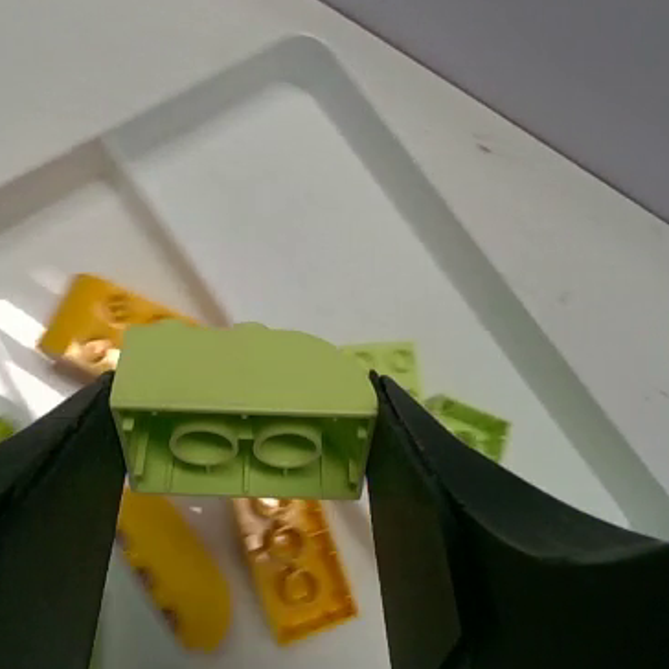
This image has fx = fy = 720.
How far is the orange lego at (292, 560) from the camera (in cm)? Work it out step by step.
Actual size ~ 3.1 cm
Edges: (253, 574), (335, 546)
Size in pixels = sqrt((335 - 253)**2 + (574 - 546)**2) = 87 px
Distance from the camera = focal length * actual size / size in pixels = 720 * 3.1 / 87 = 25.7 cm
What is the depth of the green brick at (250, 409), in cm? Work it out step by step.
Actual size ~ 4.5 cm
Edges: (110, 405), (373, 414)
Size in pixels = sqrt((373 - 110)**2 + (414 - 405)**2) = 263 px
Distance from the camera = focal length * actual size / size in pixels = 720 * 4.5 / 263 = 12.3 cm
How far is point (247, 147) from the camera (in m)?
0.323
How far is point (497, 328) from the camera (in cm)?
31.4
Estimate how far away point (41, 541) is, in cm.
9.3
